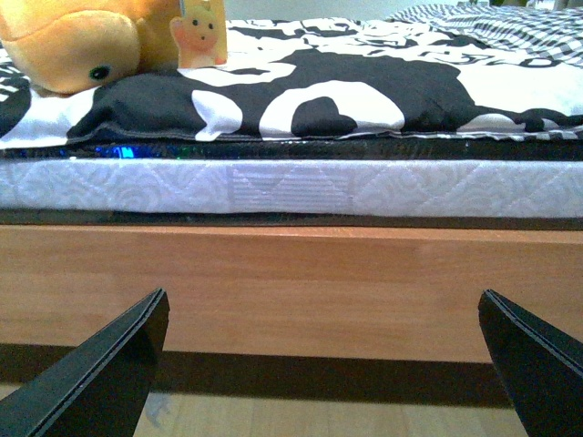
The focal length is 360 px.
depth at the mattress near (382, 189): 12.2 in
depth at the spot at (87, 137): 11.4 in
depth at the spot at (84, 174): 12.2 in
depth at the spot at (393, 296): 13.3 in
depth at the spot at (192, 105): 11.8 in
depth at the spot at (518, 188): 12.1 in
